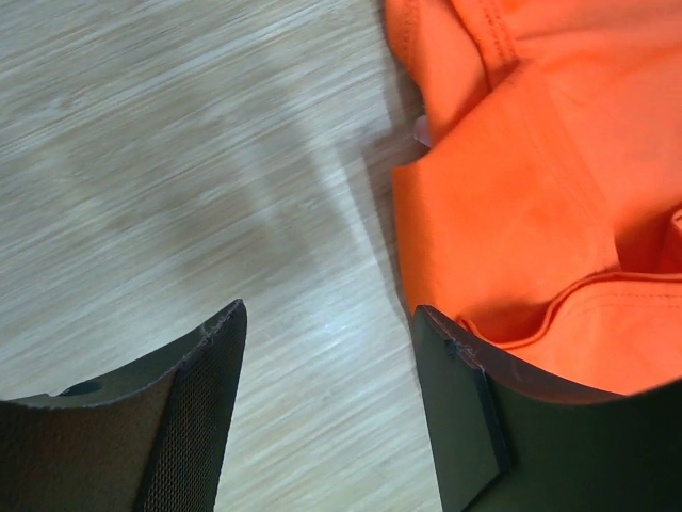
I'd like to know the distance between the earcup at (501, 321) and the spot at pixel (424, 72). I'd need a view that shows the earcup, and this one doesn't.
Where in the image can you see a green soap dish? I can't tell, because I don't see any green soap dish.
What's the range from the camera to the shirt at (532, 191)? 7 inches
